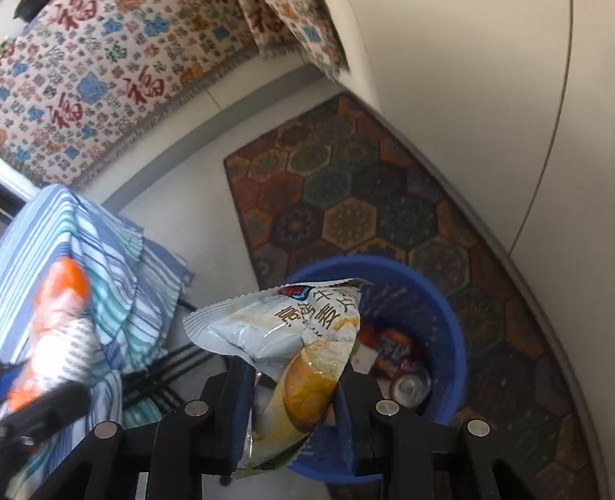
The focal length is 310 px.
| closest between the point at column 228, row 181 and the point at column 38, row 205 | point at column 38, row 205 |
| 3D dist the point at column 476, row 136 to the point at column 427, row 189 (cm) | 30 |
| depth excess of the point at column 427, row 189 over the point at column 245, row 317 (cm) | 56 |
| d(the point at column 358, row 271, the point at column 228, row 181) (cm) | 68 |
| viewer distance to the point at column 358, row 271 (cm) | 37 |
